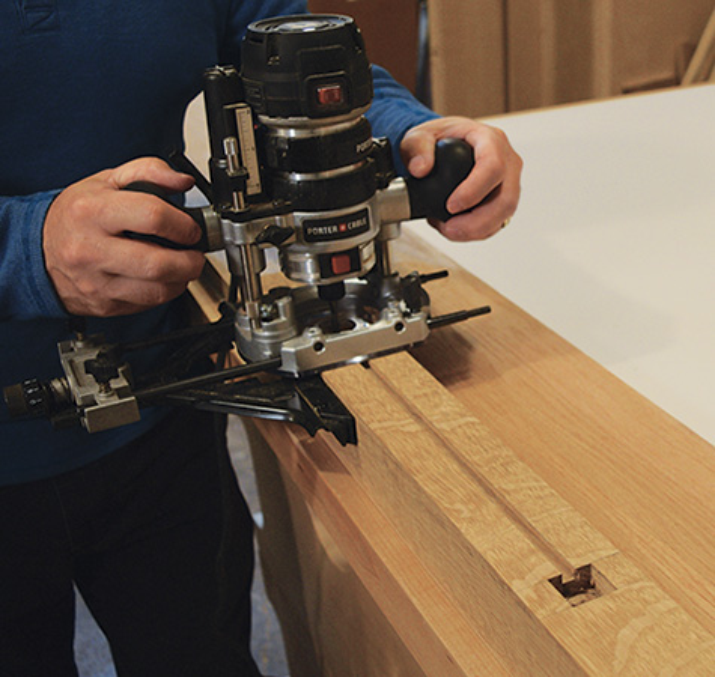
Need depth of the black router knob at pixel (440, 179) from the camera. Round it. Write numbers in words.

one hundred eight centimetres

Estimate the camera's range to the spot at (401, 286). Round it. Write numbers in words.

one hundred ten centimetres

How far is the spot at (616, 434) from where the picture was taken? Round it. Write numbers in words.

one hundred one centimetres

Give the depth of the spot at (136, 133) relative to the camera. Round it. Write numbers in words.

one hundred fourteen centimetres

